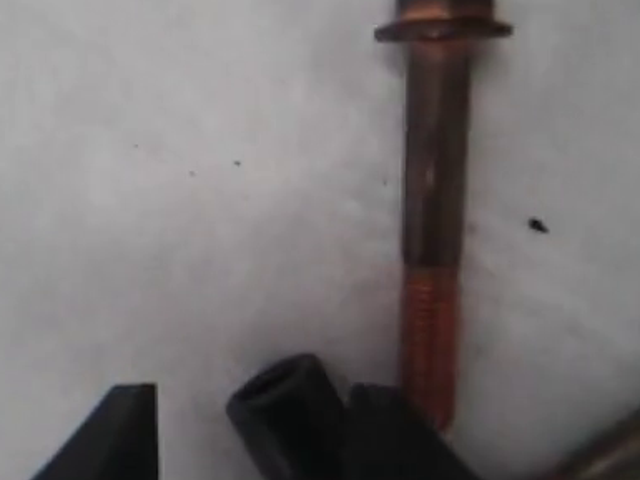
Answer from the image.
depth reading for the sleeve at <286, 439>: 13.5 cm
depth reading for the bolt at <439, 198>: 14.0 cm
lens-to-spot at pixel <246, 369> distance: 15.3 cm
distance camera to the spot at pixel <527, 22>: 15.0 cm
camera-to-spot at pixel <62, 158> distance: 14.6 cm
